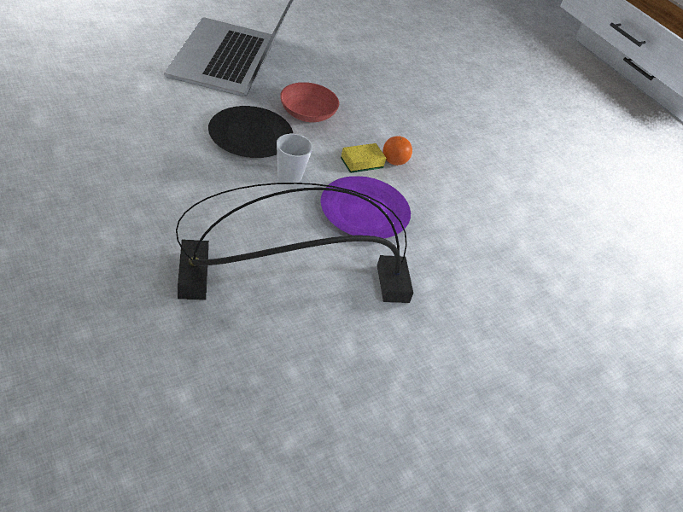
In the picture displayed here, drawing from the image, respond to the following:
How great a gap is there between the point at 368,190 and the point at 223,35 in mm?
758

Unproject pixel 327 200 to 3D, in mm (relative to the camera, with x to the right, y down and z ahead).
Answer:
(-34, -132, 1624)

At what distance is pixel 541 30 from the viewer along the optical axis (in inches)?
97.96

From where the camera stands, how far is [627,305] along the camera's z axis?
1.578 metres

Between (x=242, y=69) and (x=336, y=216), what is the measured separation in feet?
2.055

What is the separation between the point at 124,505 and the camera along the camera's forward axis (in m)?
1.071

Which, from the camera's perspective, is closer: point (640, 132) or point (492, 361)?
point (492, 361)

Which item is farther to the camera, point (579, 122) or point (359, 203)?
point (579, 122)

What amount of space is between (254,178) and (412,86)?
0.680 m

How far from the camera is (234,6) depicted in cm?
221.4

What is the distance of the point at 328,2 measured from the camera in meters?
2.344

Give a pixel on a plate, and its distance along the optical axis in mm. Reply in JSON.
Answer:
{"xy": [361, 212], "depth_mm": 1633}

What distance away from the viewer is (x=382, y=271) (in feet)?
4.816

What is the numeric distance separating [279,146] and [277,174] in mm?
74

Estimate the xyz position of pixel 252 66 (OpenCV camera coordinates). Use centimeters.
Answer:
(-25.8, -54.7, 196.7)

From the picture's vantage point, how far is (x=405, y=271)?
1.475 meters

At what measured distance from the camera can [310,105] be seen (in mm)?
1900

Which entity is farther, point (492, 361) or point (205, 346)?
point (492, 361)
